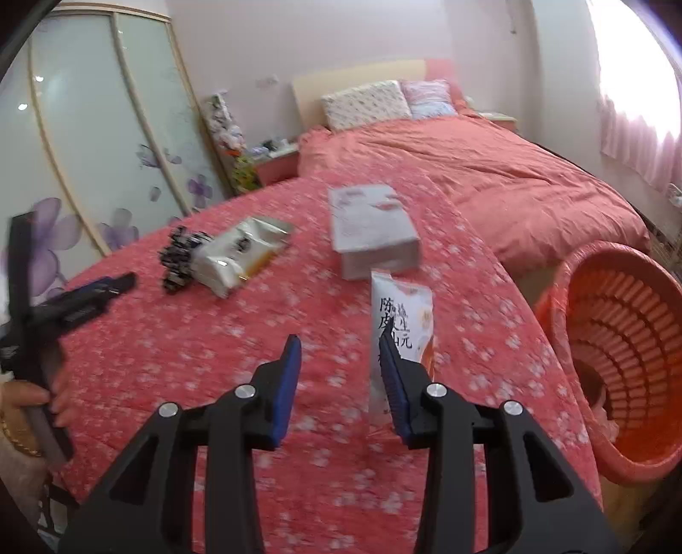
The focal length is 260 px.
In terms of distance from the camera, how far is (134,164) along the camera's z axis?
1.08 meters

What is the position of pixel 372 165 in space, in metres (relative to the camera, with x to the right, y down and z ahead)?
(0.058, -0.205, 0.448)

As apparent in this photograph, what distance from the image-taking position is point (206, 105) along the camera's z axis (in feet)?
5.60

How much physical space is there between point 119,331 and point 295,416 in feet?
0.99

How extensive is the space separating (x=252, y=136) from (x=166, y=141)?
33.92 inches

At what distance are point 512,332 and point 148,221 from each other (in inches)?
65.34

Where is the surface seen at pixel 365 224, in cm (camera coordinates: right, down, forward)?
(2.2, -4.7, 22.9)

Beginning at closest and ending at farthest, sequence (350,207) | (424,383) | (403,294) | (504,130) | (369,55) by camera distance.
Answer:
(424,383)
(403,294)
(350,207)
(504,130)
(369,55)

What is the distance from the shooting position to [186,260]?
0.952ft

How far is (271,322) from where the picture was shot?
22.1cm

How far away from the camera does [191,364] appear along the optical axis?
201mm

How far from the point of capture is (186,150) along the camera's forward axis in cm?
160.5

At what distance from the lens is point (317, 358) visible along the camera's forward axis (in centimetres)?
18.4

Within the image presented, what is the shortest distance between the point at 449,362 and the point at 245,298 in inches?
7.69

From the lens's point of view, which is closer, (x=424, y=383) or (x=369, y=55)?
(x=424, y=383)

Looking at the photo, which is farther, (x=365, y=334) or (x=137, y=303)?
(x=137, y=303)

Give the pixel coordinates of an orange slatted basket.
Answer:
(619, 341)

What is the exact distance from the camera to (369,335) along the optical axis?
0.19m
